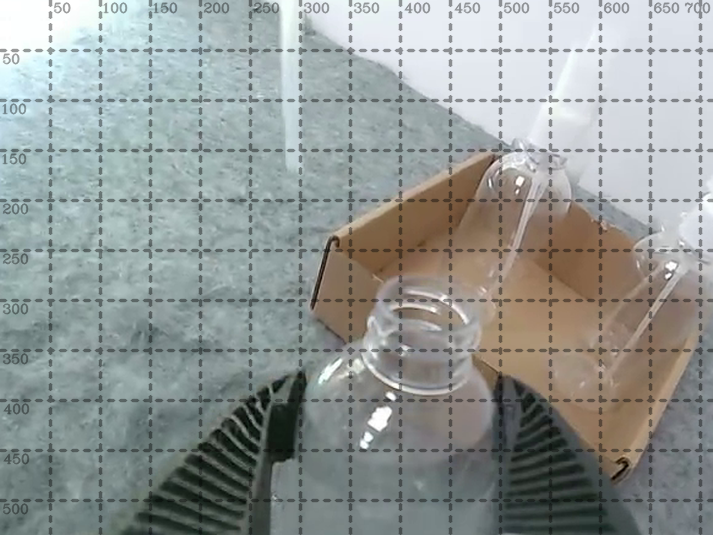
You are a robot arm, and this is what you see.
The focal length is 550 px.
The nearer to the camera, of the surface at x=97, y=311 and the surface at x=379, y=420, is the surface at x=379, y=420.
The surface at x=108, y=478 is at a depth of 8 inches.
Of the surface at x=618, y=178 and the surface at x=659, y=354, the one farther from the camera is the surface at x=618, y=178.
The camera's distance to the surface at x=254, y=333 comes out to 10 inches.
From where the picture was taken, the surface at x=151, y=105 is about 15 inches away.
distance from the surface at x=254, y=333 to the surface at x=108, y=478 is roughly 3 inches
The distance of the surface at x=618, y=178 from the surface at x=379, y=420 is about 15 inches.
